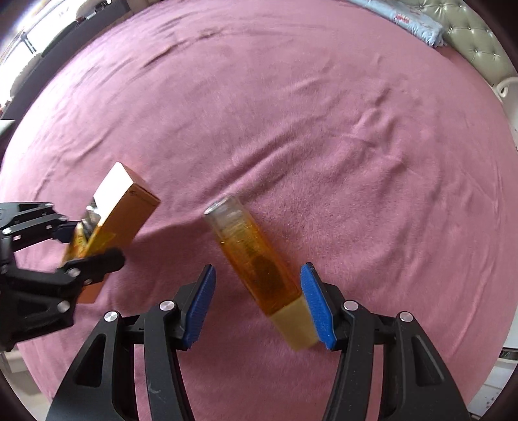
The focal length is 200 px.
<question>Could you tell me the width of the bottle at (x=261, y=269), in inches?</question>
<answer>1.2</answer>
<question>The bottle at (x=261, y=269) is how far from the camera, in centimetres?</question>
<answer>12.5</answer>
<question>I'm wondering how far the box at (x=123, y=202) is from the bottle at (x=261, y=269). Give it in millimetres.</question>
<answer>101</answer>
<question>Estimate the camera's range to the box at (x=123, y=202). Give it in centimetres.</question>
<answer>10.7</answer>
